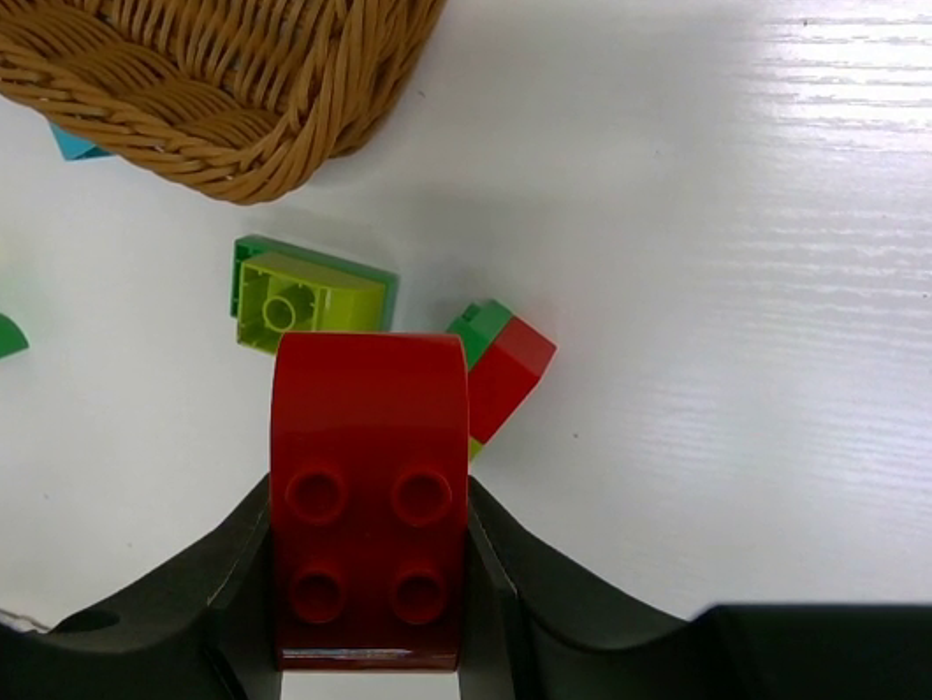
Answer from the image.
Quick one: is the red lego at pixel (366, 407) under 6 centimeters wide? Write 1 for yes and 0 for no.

1

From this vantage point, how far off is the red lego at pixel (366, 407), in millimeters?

~109 millimeters

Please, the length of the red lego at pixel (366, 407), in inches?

~2.2 inches

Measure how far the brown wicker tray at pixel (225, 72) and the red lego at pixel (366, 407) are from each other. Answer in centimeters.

~18.1 centimeters

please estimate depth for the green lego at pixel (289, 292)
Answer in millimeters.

~241 millimeters

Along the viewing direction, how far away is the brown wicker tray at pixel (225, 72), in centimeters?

~24.1 centimeters

